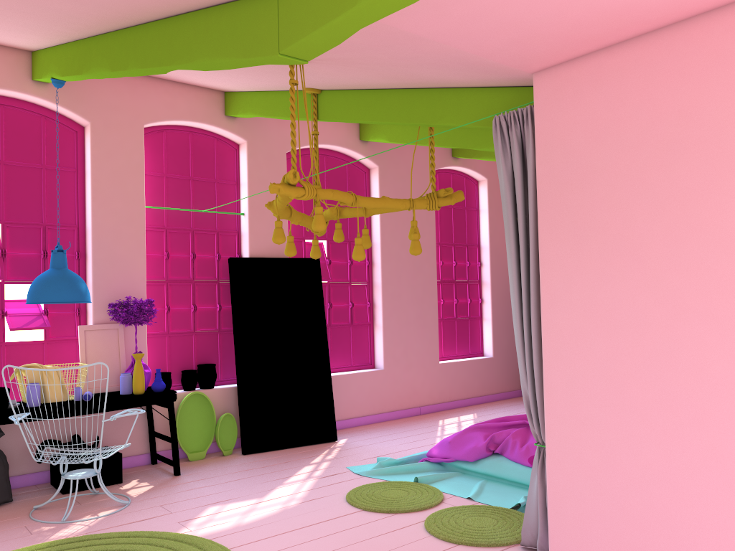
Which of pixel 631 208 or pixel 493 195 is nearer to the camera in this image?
pixel 631 208

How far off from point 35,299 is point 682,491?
4.97m

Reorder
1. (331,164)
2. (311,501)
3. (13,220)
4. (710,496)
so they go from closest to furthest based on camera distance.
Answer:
(710,496) → (311,501) → (13,220) → (331,164)

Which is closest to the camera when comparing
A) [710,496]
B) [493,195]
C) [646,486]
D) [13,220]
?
[710,496]

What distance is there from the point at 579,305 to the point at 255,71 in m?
3.33

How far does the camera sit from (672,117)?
3056mm

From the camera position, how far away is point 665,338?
308cm

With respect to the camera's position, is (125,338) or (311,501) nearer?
(311,501)

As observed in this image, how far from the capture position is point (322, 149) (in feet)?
27.9

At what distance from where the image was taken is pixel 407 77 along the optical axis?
4.48 metres

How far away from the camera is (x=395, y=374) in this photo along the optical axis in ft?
29.2

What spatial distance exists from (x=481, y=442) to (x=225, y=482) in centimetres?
239

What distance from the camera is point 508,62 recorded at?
11.5ft

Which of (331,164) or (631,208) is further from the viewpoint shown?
(331,164)

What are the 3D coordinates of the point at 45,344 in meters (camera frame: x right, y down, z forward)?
(-3.18, 0.60, 6.29)

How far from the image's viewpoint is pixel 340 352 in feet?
28.2

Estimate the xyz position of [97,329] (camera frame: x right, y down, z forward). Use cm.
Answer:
(-269, 47, 636)

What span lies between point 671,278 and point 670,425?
0.71m

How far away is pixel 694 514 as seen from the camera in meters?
2.98

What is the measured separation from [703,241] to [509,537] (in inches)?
94.3

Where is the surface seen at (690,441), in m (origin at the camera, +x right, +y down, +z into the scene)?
(1.52, 0.75, 2.99)

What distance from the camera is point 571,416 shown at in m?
3.48

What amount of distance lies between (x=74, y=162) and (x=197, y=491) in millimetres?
3551
